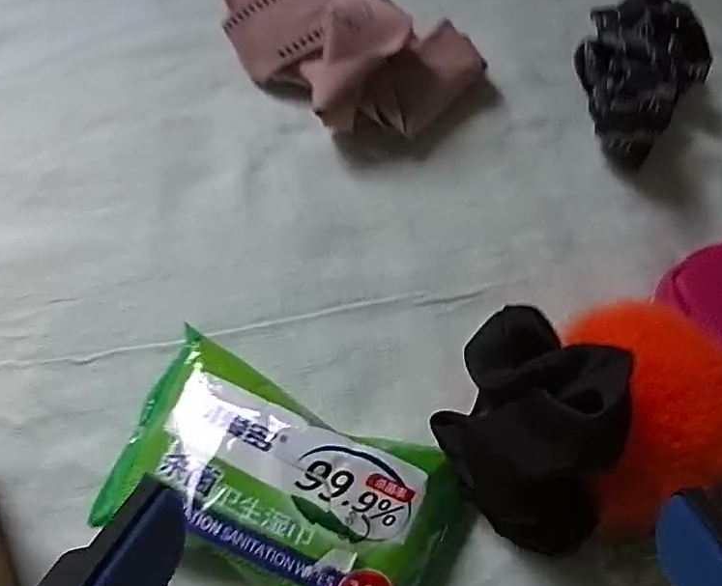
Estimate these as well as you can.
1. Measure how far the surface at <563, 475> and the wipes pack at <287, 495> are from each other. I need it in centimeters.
It's about 8 cm.
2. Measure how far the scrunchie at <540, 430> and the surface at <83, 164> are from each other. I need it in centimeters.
It's about 22 cm.
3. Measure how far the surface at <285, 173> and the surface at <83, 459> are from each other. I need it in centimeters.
It's about 13 cm.
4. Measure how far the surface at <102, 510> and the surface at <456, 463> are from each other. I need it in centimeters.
It's about 11 cm.
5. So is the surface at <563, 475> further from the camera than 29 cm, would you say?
no
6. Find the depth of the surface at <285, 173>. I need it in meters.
Maybe 0.24 m.
